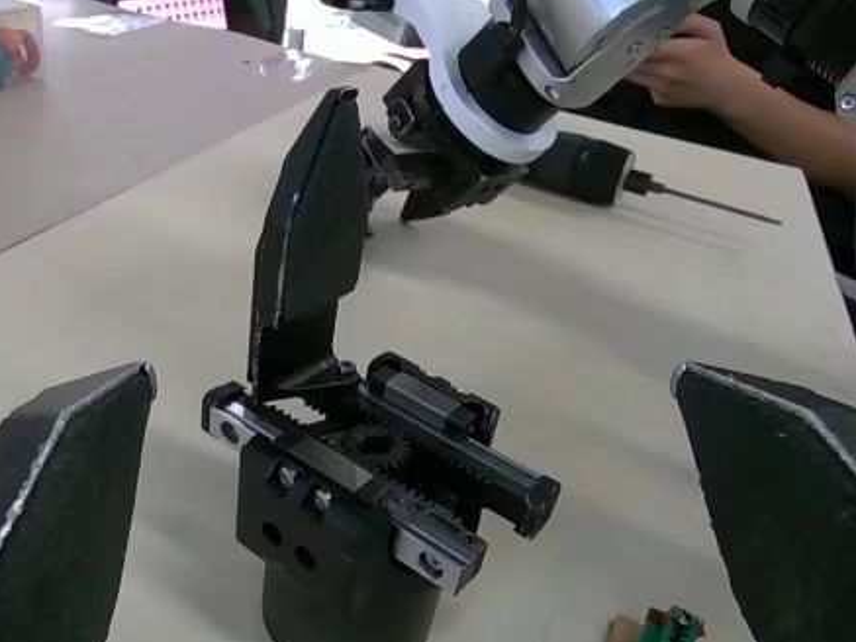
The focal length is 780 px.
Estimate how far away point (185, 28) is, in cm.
75.2
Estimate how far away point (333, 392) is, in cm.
19.2
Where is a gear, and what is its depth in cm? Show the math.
Position in the image: (367, 445)
Opposite edges: (342, 431), (402, 461)
Size in the image = √((402 − 342)² + (461 − 431)²) = 67 px
Actual size ≈ 1.6 cm
Depth = focal length × actual size ÷ size in the image = 780 × 1.6 ÷ 67 = 18.6 cm
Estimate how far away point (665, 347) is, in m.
0.347
